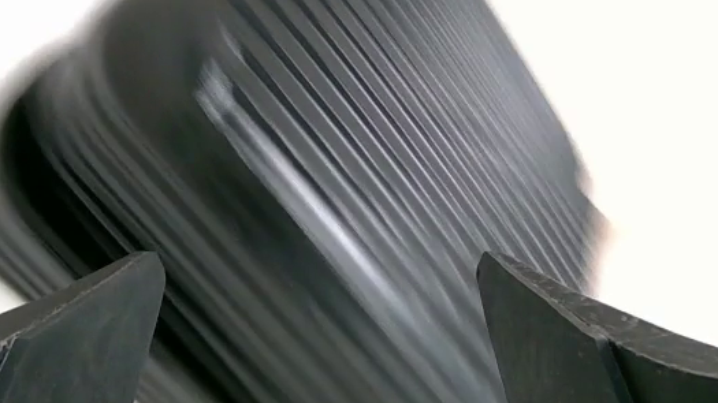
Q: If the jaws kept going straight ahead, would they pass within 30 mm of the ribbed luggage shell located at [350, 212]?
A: Nope
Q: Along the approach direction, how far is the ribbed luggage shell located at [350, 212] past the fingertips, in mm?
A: 69 mm
